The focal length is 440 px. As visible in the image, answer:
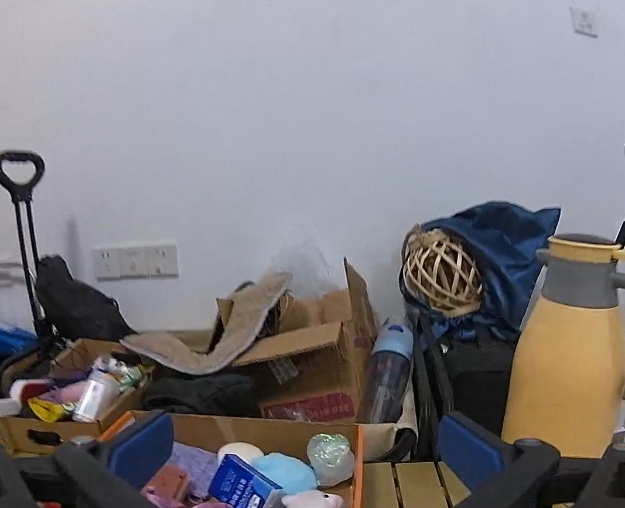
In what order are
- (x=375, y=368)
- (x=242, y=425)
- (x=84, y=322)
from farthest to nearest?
(x=84, y=322) → (x=375, y=368) → (x=242, y=425)

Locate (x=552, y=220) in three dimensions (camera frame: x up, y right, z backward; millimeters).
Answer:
(86, 509, -833)

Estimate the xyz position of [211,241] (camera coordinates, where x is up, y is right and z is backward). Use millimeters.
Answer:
(34, -253, -1086)

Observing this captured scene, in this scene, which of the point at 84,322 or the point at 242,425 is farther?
the point at 84,322

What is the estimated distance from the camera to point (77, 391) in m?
0.596

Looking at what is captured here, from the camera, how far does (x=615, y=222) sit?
1.020m

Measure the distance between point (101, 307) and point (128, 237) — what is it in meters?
0.238

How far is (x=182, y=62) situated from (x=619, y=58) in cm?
123.0

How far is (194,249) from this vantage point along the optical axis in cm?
109.0

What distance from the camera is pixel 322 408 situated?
2.233 ft

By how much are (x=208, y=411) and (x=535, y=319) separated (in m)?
0.450

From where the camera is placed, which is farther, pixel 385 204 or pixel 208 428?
pixel 385 204

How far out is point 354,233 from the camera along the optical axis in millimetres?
1064

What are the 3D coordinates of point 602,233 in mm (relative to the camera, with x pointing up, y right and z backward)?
(85, 806, -1026)

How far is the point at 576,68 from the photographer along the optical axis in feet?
3.199

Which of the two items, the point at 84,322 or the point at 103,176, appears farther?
the point at 103,176

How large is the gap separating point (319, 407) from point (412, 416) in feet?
0.519

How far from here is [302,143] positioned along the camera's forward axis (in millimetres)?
1043

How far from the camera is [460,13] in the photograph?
3.203 ft

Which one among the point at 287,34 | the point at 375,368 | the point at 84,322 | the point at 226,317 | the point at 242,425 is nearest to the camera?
the point at 242,425

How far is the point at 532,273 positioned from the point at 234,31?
91.5cm

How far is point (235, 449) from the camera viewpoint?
1.634 feet

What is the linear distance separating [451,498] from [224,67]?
1.036 metres
